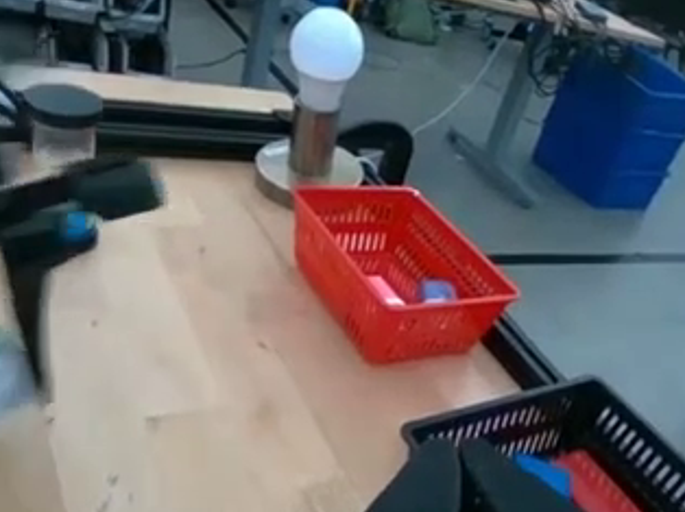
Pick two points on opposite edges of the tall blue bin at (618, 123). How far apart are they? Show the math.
Actual size ≈ 61.1 cm
Opposite edges: (555, 93), (675, 157)
Apparent size = √((675 − 555)² + (157 − 93)²) = 136 px
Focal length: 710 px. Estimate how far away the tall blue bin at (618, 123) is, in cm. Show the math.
Depth = focal length × actual size ÷ apparent size = 710 × 61.1 ÷ 136 = 319.0 cm
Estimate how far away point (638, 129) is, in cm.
300.1
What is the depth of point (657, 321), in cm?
250.8
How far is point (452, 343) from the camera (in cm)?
49.1
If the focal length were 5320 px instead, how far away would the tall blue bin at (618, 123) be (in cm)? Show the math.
Depth = focal length × actual size ÷ apparent size = 5320 × 61.1 ÷ 136 = 2390.1 cm
